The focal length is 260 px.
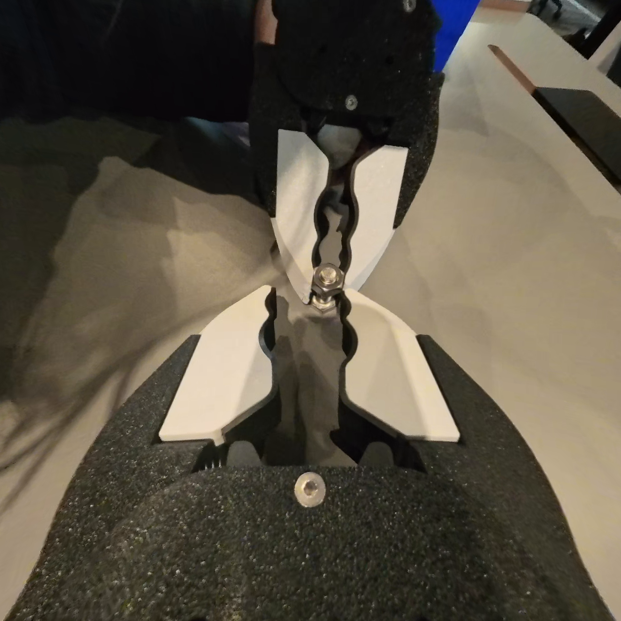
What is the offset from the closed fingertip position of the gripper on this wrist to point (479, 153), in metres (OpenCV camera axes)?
(0.177, -0.155, 0.130)

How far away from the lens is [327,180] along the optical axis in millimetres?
135

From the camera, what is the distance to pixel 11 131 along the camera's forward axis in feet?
0.682

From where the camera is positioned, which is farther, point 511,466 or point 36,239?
point 36,239

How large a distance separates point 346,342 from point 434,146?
11.1cm

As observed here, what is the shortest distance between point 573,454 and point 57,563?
225 millimetres

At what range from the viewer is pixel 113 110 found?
0.738 feet

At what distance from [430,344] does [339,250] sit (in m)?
0.123

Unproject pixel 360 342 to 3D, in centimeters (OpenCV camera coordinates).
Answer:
(1.7, 1.1, 8.9)

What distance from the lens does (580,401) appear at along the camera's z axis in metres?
0.165

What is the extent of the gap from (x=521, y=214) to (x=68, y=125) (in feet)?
1.333

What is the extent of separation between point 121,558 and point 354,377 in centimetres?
5.8

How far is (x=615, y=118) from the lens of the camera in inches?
13.55

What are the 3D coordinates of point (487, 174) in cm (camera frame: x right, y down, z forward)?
(17.5, -13.5, 25.9)

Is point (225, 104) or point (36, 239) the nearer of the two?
point (36, 239)

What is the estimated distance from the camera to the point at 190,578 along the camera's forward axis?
0.127ft

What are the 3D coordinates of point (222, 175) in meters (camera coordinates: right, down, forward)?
(-0.073, -0.111, 0.215)

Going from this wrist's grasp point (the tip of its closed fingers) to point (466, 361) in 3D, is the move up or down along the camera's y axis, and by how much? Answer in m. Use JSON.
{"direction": "down", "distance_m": 0.043}

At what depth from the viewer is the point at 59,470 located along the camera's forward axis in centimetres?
11.9

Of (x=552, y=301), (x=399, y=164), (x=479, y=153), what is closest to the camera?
(x=399, y=164)

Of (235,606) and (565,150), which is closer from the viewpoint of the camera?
(235,606)

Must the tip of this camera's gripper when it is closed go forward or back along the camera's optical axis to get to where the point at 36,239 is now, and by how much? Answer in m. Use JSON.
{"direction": "forward", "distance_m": 0.026}

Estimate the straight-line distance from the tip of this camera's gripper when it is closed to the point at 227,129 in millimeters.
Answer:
201

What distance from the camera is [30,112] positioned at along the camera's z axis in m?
0.203

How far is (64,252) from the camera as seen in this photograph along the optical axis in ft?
0.550

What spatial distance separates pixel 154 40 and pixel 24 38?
0.079m

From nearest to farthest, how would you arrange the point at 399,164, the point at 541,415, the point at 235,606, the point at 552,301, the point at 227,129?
the point at 235,606 → the point at 399,164 → the point at 541,415 → the point at 552,301 → the point at 227,129
